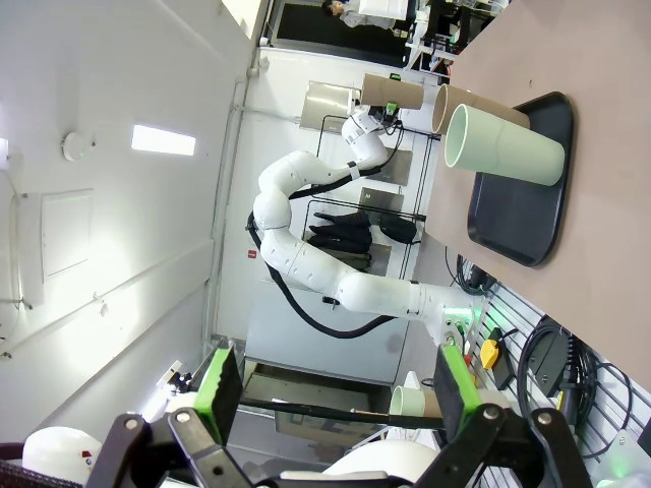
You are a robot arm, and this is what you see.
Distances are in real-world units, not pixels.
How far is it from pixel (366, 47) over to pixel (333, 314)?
They're about 349.3 cm apart.
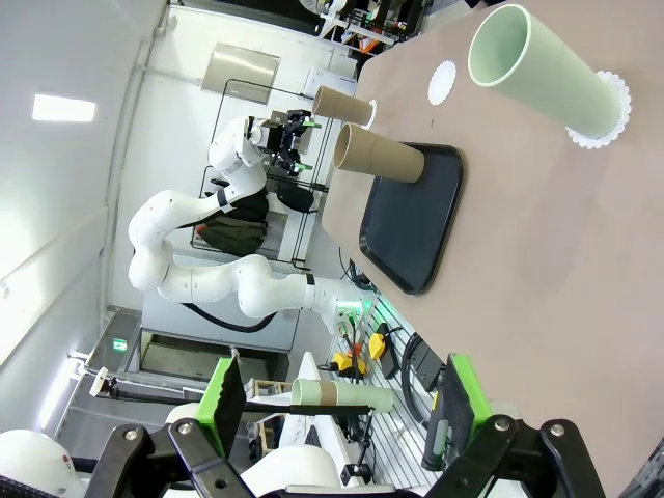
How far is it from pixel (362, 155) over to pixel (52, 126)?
They're about 263.1 cm apart.
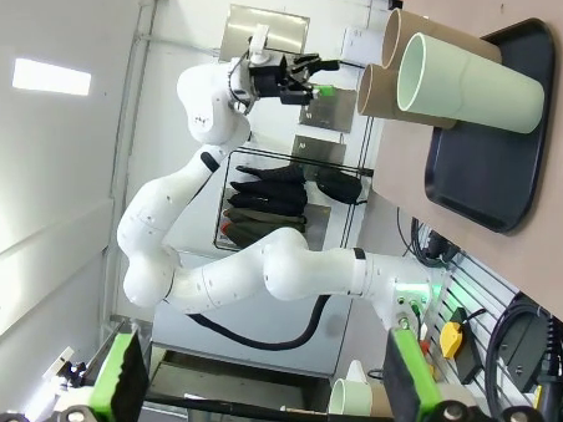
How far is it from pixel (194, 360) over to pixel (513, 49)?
They're about 529.0 cm apart.
